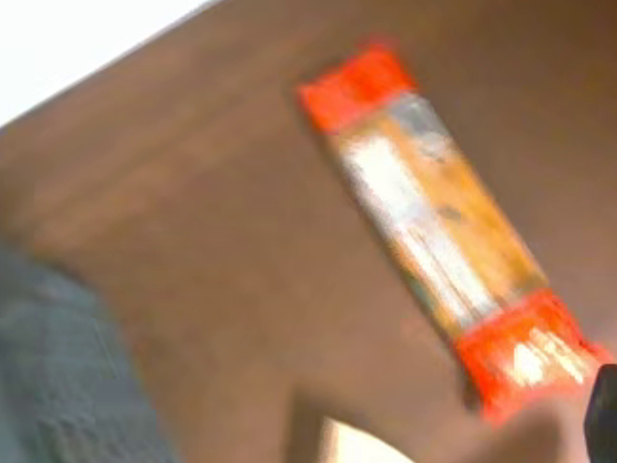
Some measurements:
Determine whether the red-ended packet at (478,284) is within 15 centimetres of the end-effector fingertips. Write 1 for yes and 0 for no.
0
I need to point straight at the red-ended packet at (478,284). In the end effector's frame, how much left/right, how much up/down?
right 14.6 centimetres and down 18.6 centimetres
